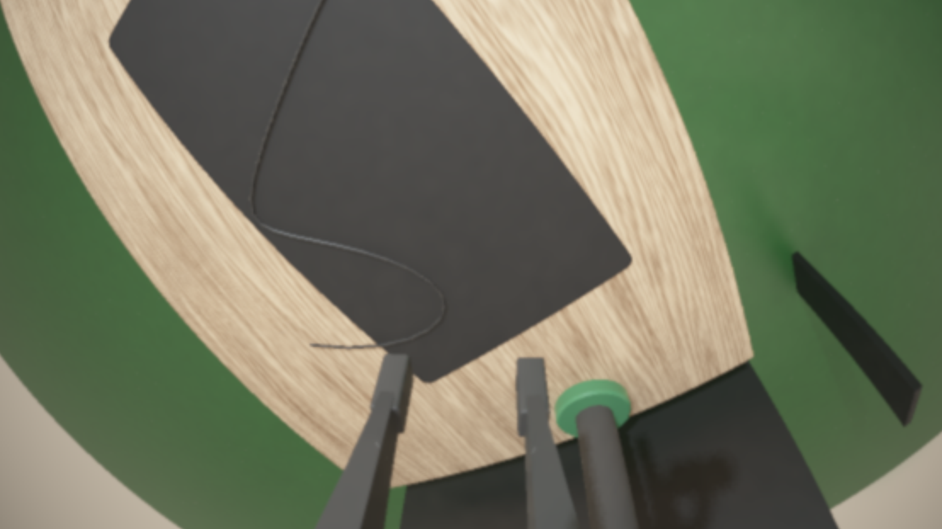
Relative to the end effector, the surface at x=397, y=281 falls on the left.
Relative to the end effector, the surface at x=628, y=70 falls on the right.
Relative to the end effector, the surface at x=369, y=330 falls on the left.
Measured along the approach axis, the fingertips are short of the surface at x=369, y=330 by twenty-three centimetres.
